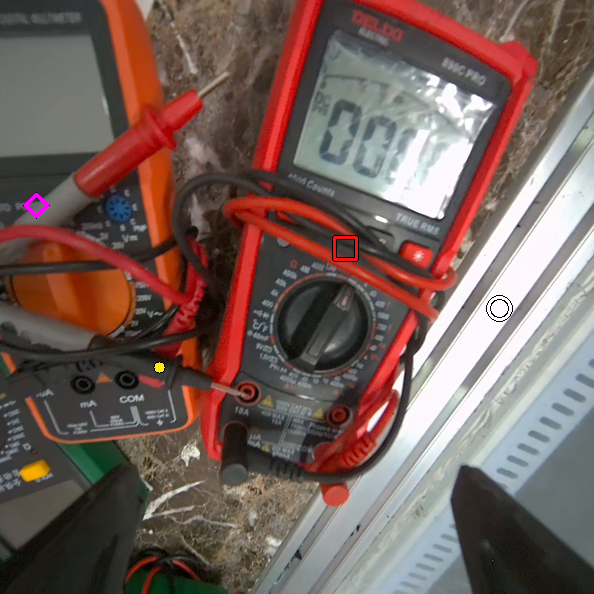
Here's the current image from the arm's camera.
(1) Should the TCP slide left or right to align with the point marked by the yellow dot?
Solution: Left.
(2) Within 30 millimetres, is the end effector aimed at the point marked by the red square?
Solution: No.
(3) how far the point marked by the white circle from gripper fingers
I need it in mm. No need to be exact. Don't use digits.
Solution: One hundred fifty-five millimetres.
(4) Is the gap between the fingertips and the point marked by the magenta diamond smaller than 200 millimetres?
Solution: Yes.
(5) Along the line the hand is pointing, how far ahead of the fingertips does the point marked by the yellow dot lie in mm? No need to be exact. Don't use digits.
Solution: Forty-one millimetres.
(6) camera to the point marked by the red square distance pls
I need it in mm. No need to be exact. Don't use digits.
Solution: One hundred thirteen millimetres.
